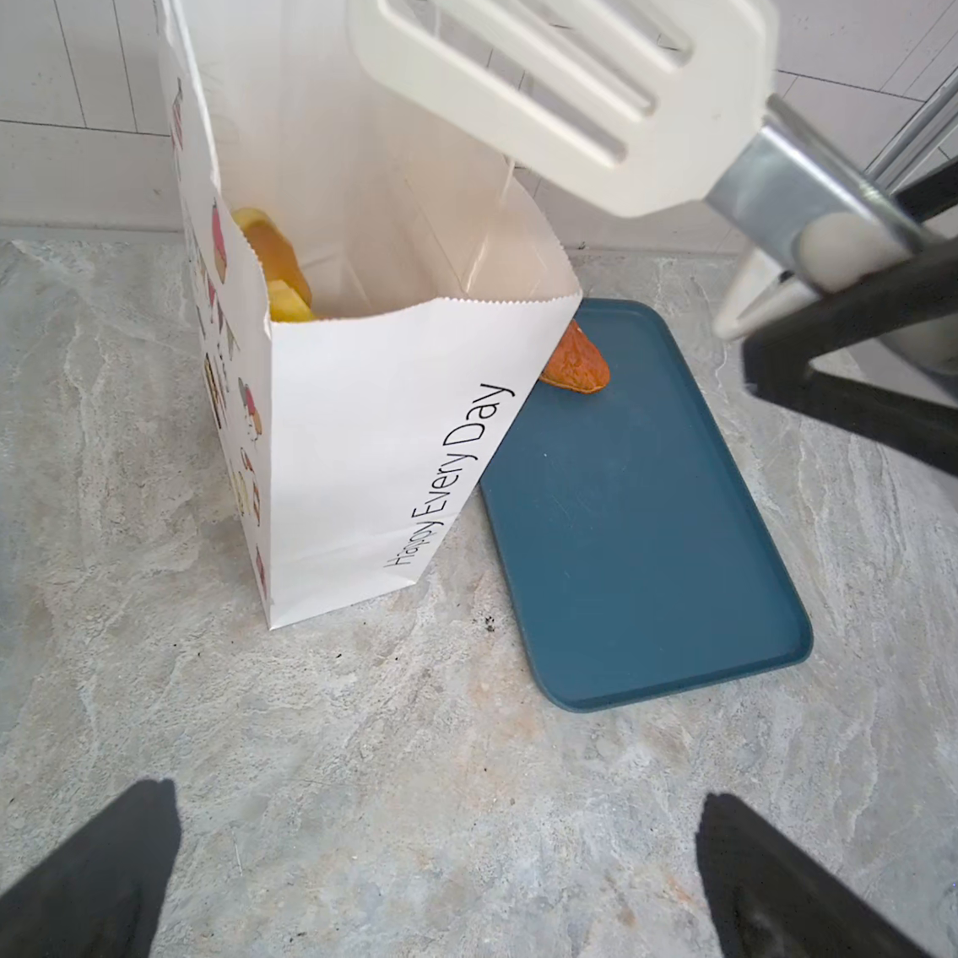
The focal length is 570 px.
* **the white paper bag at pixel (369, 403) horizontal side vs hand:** Left.
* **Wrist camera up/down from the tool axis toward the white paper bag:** Up.
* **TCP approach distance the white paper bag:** 0.140 meters.
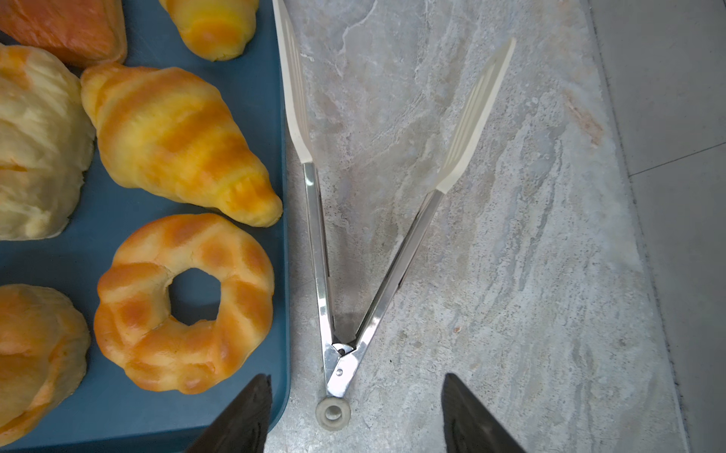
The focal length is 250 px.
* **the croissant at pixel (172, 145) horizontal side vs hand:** Left.
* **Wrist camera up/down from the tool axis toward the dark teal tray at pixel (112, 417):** Down.
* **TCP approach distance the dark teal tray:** 0.044 meters.
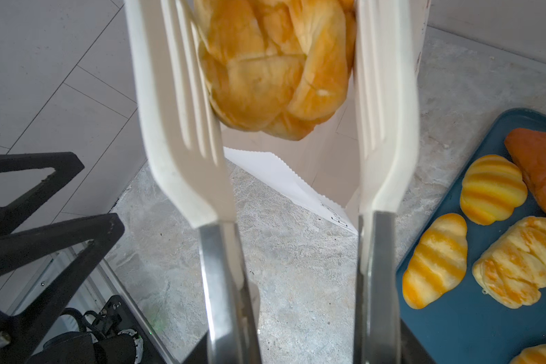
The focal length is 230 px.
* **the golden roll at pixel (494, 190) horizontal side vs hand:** Right.
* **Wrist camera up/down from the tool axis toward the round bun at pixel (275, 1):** Up.
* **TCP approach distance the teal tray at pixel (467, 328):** 0.122 meters.
